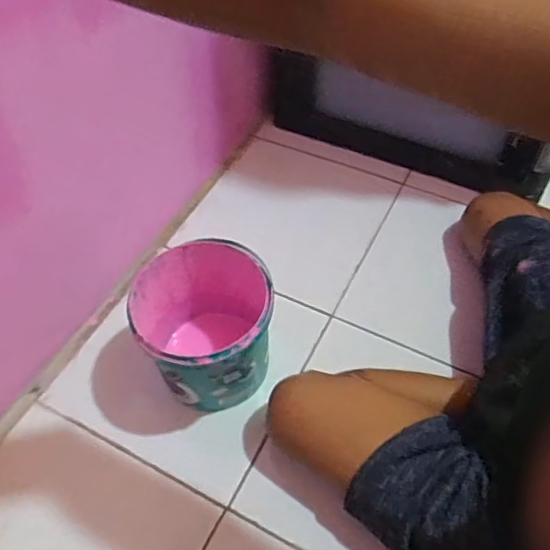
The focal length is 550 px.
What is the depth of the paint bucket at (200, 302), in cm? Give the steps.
Opposite edges: (203, 238), (203, 412)
True size: about 21.6 cm
Apparent size = 412 - 238 = 174 px
Depth = focal length * true size / apparent size = 550 * 21.6 / 174 = 68.3 cm
